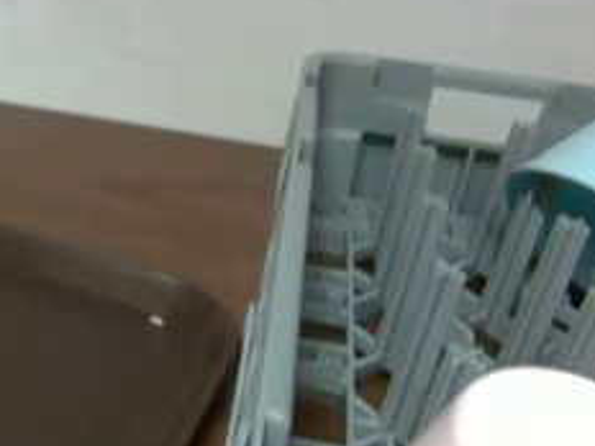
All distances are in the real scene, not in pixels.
Question: If I drew a straight line from the spot at <196, 170> to the spot at <580, 1>, how long would it be?
Answer: My estimate is 256 mm.

Question: Tell me how far into the scene the spot at <578, 355> sits, measured from the camera.
Answer: Looks like 323 mm.

Question: Out of the spot at <593, 175> and the spot at <365, 57>, which one is the farther away?
Answer: Farther: the spot at <365, 57>

Question: What's the distance to the spot at <196, 170> from the camera position?
Answer: About 563 mm from the camera.

